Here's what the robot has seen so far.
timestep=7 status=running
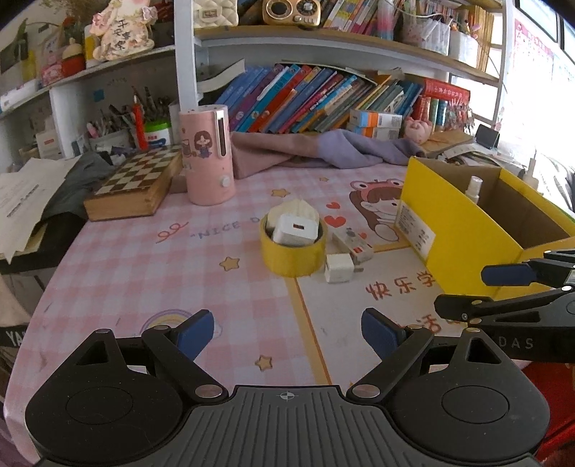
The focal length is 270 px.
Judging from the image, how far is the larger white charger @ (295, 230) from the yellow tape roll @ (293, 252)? I'd say 0.024 metres.
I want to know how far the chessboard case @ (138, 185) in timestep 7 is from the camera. Approximately 0.407 metres.
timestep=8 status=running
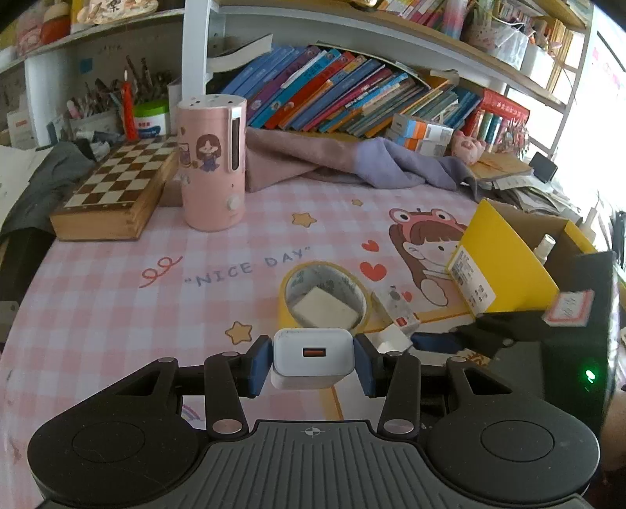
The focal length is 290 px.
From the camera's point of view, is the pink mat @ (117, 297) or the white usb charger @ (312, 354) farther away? The pink mat lies farther out.
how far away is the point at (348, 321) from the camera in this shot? Maybe 0.257 metres.
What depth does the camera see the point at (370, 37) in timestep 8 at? It's roughly 0.577 metres from the lens.
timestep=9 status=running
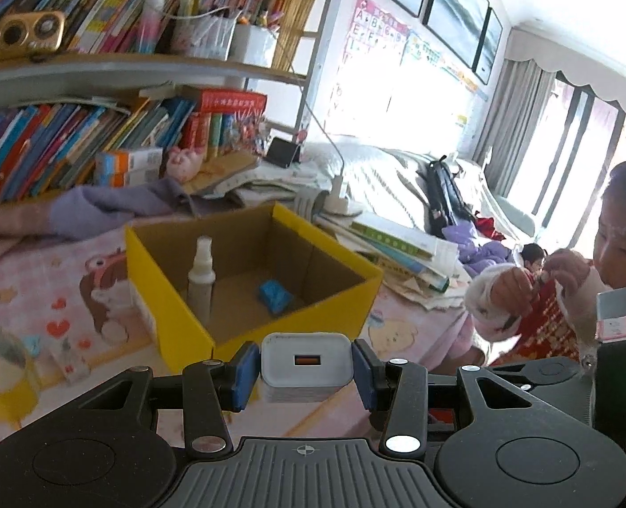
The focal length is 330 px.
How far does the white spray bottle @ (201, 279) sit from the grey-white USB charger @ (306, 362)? 0.261 metres or so.
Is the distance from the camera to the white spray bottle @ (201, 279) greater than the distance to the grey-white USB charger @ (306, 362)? Yes
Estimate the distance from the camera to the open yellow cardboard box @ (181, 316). Around 0.266 metres.
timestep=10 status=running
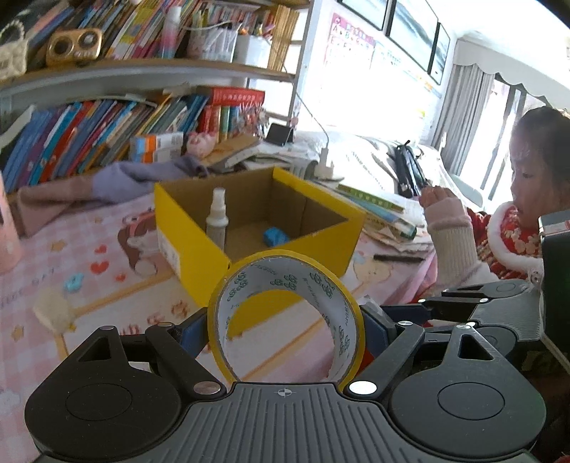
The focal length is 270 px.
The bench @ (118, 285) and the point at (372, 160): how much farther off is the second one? The point at (372, 160) is farther by 1.164 metres.
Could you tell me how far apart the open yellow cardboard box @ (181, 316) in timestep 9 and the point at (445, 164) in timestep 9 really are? 1.946 metres or so.
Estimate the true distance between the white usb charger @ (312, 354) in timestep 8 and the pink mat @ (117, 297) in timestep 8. 0.249 metres
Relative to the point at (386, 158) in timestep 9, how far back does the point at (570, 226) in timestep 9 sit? That's about 1.335 metres.
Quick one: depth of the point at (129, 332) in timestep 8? Roughly 0.241 metres from the viewpoint.
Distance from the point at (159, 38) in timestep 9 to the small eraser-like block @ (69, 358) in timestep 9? About 0.635 metres.
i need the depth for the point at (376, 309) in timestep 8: It's 0.308 metres away.
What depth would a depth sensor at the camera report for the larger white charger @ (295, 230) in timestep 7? It's roughly 0.289 metres from the lens.
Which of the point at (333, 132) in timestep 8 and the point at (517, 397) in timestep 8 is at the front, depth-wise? It's the point at (517, 397) in timestep 8.
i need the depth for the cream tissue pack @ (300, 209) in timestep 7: The depth is 0.309 metres.
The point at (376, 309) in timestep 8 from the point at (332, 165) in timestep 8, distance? Roughly 0.278 metres in a straight line.
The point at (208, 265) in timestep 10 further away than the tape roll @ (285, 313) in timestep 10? No
